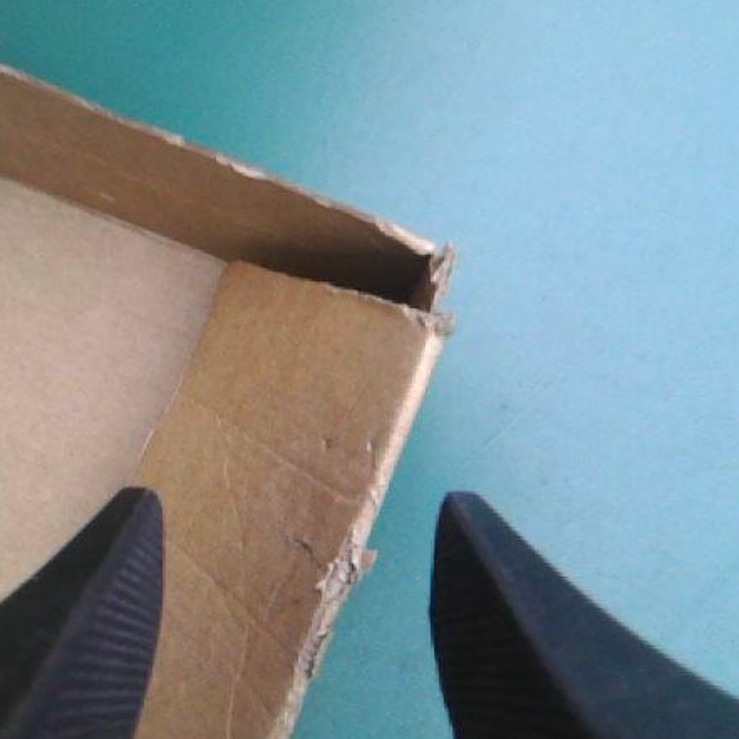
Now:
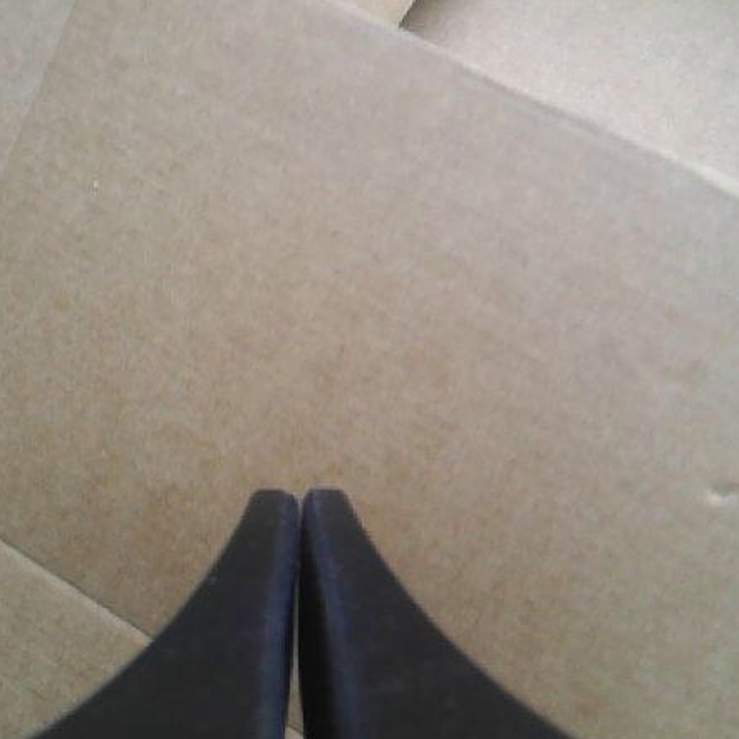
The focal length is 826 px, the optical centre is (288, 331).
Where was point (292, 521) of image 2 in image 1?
on the gripper
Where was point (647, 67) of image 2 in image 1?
out of view
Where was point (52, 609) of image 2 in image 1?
out of view
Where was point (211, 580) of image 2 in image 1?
on the gripper
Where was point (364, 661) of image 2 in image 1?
on the gripper
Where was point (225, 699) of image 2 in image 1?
on the gripper
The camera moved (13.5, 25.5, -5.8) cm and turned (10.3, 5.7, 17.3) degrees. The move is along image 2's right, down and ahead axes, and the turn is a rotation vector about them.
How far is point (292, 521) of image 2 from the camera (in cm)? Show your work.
Match in image 1: it moves with the camera, so can't triangulate
Depth: about 10.6 cm
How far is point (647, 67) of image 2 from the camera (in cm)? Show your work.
Match in image 1: out of view, so can't triangulate
Depth: about 30.5 cm
